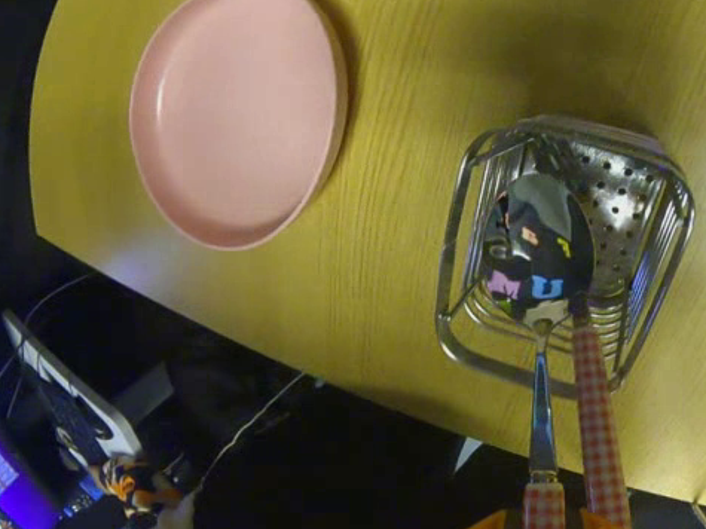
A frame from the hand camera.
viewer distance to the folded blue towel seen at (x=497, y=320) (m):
Not in frame
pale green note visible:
No
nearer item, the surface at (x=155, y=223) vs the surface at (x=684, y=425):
surface at (x=684, y=425)
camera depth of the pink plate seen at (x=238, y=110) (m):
0.322
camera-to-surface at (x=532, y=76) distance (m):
0.222
